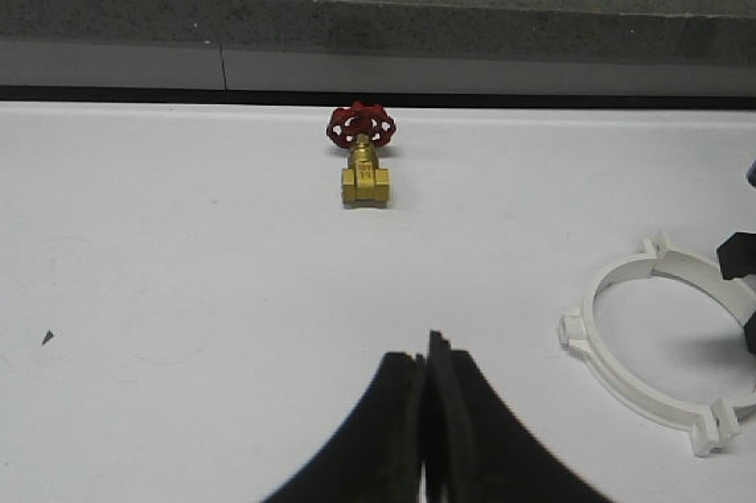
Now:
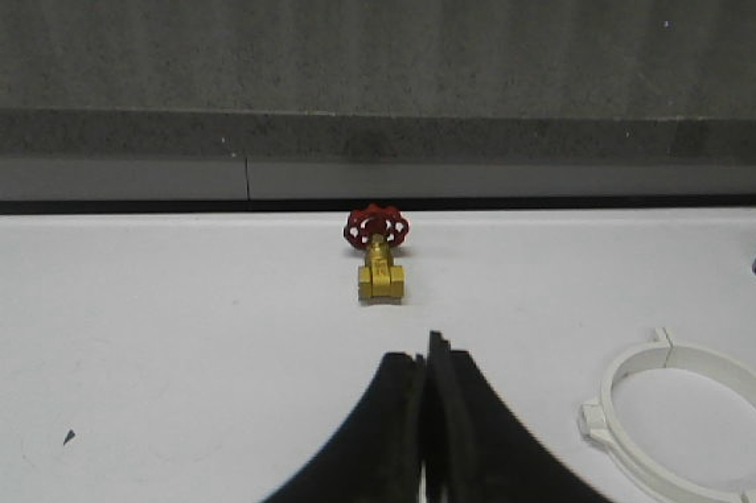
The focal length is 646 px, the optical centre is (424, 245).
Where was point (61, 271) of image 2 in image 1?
[30, 164]
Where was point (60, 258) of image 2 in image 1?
[28, 150]
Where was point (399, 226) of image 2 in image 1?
[386, 125]
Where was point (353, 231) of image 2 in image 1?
[337, 130]
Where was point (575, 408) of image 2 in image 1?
[557, 318]
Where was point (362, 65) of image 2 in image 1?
out of view
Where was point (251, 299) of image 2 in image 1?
[231, 199]
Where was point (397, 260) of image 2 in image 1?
[382, 162]
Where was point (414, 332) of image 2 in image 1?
[399, 239]
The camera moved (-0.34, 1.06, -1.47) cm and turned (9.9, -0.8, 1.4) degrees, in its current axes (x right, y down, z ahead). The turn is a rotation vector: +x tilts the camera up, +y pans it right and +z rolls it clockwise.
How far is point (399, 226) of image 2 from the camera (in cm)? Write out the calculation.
Same point in image 1: (386, 125)
Lens distortion: small
Corrected for the turn = (386, 125) rotated by (-9.9, 0.8, -1.4) degrees = (394, 239)
Parallax in y = 239 - 226 = 13 px
Pixels from centre = 239 - 245 = -6 px
Depth = (focal length · move down - pixels from centre · move ahead) / parallax = (646 · 1.06 - (-6) · (-1.47)) / 13 = (684.76 - 8.82) / 13 = 675.94 / 13 = 52.0 cm
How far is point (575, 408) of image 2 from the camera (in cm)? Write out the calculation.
Same point in image 1: (557, 318)
Lens distortion: small
Corrected for the turn = (557, 318) rotated by (-9.9, 0.8, -1.4) degrees = (575, 431)
Parallax in y = 431 - 408 = 23 px
Pixels from centre = 431 - 245 = 186 px
Depth = (focal length · move down - pixels from centre · move ahead) / parallax = (646 · 1.06 - 186 · (-1.47)) / 23 = (684.76 - (-273.42)) / 23 = 958.18 / 23 = 41.7 cm
